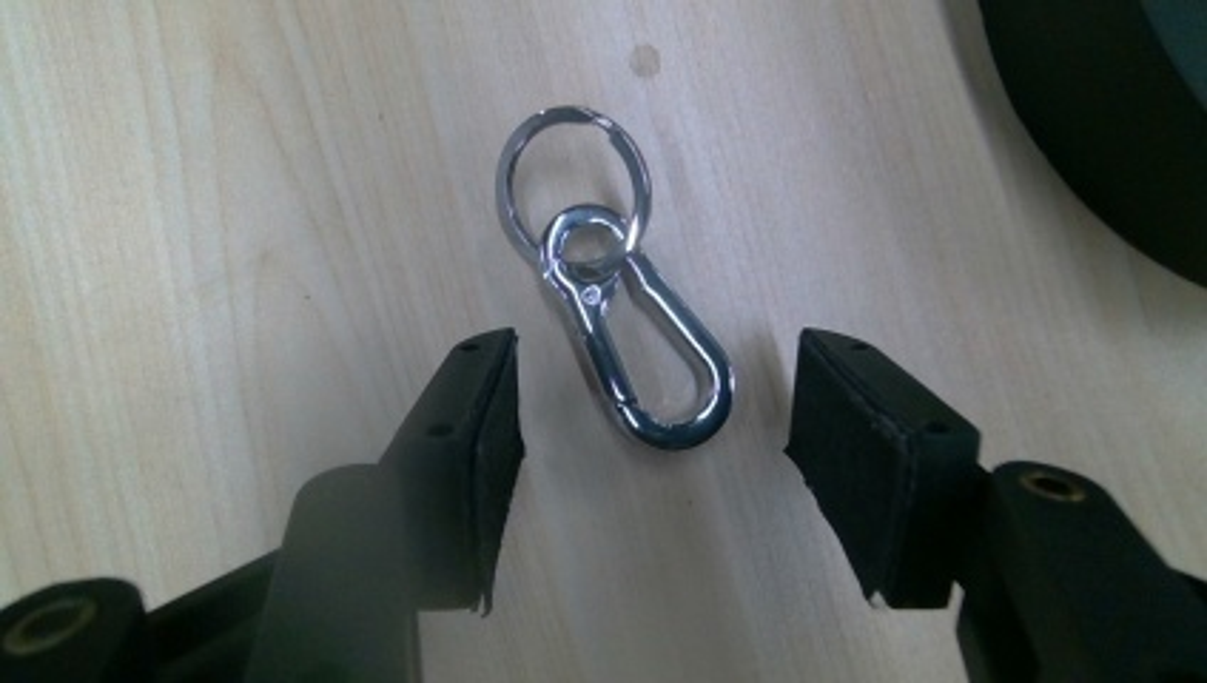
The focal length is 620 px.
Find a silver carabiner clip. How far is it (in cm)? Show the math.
Location: (584, 283)
Edges: (535, 117), (698, 443)
Apparent size = √((698 − 535)² + (443 − 117)²) = 364 px
True size ≈ 6.9 cm
Depth = focal length × true size / apparent size = 620 × 6.9 / 364 = 11.8 cm
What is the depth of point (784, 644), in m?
0.118
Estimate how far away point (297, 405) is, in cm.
11.8
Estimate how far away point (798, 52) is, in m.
0.119
